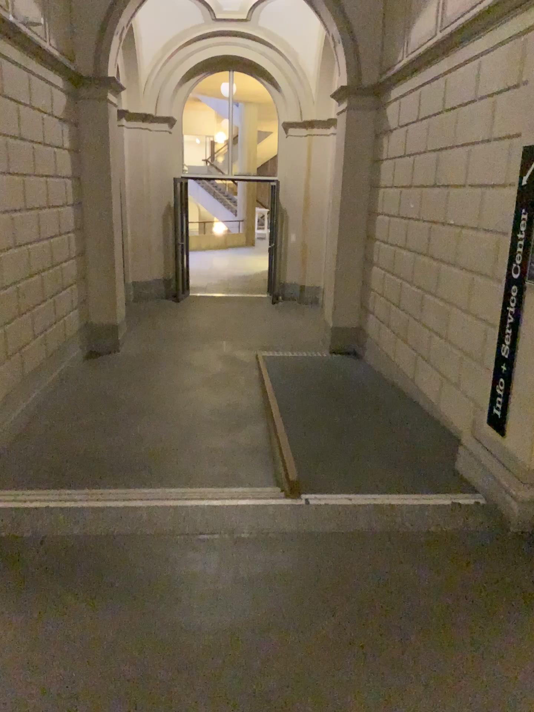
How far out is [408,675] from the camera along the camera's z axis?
201 centimetres

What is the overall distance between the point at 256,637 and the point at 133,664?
1.44 ft

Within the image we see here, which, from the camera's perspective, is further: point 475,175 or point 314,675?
point 475,175

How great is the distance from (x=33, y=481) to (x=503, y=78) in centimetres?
396

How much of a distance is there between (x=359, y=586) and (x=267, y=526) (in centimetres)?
58

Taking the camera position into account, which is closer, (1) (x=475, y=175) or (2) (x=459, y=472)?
(2) (x=459, y=472)

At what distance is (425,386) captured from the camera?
15.7 ft

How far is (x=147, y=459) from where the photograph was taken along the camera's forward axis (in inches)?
175

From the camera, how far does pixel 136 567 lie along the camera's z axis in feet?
8.28

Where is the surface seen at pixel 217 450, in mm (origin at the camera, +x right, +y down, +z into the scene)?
(-379, 793, 4594)

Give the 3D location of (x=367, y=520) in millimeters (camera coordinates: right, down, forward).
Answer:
(501, 852, 2938)

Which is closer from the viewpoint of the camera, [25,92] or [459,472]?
[459,472]

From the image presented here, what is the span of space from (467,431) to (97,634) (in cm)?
253

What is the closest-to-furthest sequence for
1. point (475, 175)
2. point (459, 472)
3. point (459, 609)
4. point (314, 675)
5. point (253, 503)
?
point (314, 675) < point (459, 609) < point (253, 503) < point (459, 472) < point (475, 175)

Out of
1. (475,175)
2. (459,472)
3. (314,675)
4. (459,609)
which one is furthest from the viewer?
(475,175)

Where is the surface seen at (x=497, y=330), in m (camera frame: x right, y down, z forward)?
(1.30, -0.10, 3.32)

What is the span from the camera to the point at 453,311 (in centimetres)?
425

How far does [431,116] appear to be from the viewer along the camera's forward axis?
485cm

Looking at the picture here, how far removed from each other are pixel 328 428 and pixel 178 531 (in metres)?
1.75

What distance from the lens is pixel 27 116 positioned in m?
4.82

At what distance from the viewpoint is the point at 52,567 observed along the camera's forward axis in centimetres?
251

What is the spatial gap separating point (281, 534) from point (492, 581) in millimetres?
940

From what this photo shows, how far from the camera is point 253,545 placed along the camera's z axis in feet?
8.91
